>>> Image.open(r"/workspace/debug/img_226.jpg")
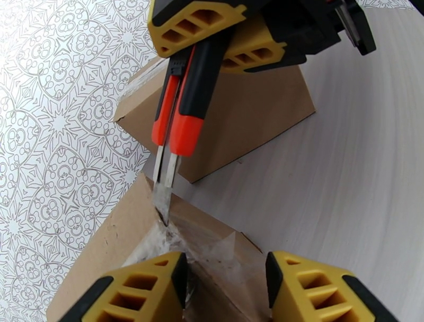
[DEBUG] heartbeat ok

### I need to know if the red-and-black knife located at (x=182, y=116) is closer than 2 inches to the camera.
nope

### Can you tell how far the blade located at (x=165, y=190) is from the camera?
4.9 inches

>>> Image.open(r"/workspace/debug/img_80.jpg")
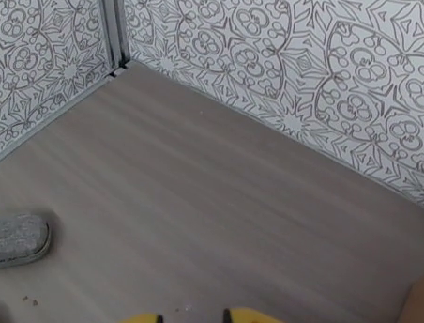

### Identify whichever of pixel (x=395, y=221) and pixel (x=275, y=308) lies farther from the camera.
pixel (x=395, y=221)

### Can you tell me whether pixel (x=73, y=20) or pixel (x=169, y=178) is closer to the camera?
pixel (x=169, y=178)

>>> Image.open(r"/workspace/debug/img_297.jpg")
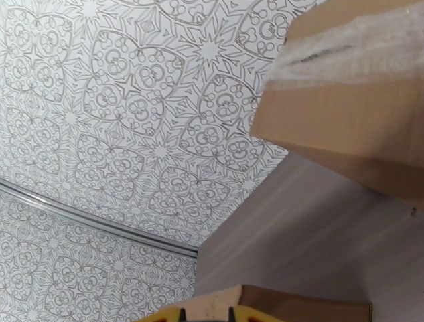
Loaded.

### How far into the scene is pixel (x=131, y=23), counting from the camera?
15.2 inches

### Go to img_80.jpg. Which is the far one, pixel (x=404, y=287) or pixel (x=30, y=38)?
pixel (x=30, y=38)

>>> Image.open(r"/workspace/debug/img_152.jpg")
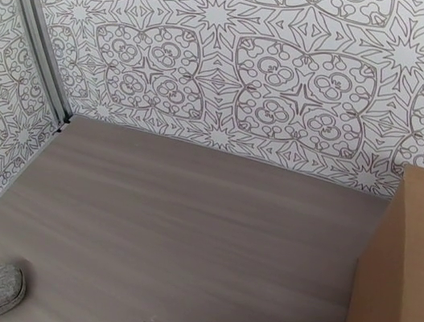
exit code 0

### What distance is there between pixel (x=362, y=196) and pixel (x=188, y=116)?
11.9 inches

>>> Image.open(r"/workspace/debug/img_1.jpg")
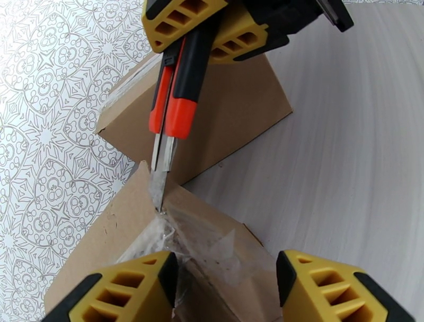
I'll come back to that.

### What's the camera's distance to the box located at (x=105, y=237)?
5.4 inches

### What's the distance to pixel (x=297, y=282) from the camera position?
2.5 inches

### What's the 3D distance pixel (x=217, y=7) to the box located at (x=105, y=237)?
6.3 inches

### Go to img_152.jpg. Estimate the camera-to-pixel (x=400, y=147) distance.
16.5 inches

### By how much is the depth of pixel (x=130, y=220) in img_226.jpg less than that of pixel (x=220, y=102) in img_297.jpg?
13.7 inches

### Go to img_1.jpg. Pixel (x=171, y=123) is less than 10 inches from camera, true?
yep

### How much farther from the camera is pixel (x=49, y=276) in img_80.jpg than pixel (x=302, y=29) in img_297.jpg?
7.3 inches

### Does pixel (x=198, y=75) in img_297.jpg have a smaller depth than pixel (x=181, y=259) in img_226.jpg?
nope

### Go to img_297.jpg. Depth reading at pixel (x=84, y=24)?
15.2 inches

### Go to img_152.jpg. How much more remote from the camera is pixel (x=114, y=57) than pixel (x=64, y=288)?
6.4 inches

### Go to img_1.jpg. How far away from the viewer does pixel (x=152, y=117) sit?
4.7 inches

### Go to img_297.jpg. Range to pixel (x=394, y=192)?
8.0 inches

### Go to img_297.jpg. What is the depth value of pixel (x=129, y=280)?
28.2 inches

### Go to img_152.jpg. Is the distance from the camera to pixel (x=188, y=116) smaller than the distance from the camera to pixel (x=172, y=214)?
nope

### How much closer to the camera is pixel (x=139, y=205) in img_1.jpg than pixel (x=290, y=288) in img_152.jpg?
8.9 inches

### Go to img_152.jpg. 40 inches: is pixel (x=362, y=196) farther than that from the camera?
nope

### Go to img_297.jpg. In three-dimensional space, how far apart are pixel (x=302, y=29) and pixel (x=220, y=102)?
10.7 inches

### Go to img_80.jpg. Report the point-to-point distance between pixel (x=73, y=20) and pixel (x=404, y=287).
24.6 inches

